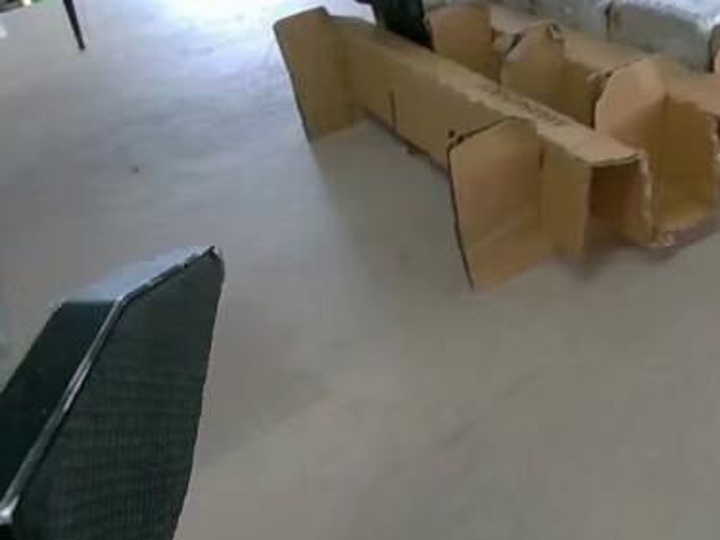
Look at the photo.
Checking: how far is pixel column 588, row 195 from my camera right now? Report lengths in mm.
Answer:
I'd say 203 millimeters.
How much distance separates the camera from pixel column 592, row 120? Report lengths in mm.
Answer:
Its depth is about 220 millimeters.
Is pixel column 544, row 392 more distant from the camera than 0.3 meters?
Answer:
no
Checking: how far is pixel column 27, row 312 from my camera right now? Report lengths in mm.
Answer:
265 millimeters or so.
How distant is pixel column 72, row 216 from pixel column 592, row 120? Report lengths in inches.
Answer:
Just about 8.3 inches.
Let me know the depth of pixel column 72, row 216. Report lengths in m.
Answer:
Somewhere near 0.316 meters.
